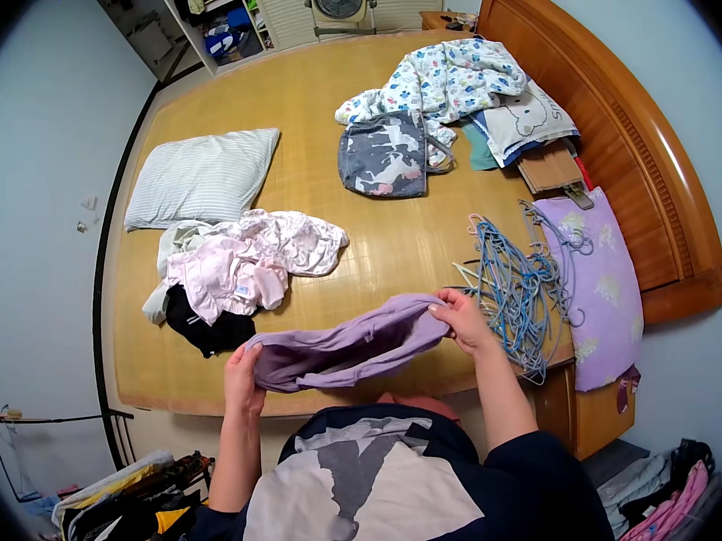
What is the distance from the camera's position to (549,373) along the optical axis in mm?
915

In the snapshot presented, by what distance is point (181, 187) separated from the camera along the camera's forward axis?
2.802ft

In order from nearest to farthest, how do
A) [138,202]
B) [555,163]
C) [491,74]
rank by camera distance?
1. [491,74]
2. [555,163]
3. [138,202]

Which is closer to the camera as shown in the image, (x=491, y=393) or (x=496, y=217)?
(x=491, y=393)

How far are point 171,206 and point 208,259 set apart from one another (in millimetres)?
361

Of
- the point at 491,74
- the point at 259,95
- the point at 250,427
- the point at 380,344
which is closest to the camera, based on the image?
the point at 250,427

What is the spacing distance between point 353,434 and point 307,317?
0.479m

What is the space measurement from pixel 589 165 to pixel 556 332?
67.9cm

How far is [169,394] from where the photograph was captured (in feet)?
2.518

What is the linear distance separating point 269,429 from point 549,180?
4.050 feet

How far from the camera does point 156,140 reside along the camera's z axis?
1.074 metres

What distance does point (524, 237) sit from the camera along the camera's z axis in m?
0.796

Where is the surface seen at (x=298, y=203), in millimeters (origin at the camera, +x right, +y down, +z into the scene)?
(-207, -225, 895)

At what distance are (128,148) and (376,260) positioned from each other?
262.2cm

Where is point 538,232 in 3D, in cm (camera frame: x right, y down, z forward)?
(59.0, -12.7, 78.4)

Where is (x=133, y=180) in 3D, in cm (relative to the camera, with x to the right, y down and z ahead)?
(-122.3, -48.9, 105.9)

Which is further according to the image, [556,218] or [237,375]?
[556,218]

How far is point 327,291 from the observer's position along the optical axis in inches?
31.97

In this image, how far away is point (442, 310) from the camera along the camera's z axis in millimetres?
433

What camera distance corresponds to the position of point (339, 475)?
10.35 inches

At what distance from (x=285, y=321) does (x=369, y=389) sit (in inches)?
12.35

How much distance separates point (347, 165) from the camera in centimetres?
87.0

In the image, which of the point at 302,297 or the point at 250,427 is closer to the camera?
the point at 250,427
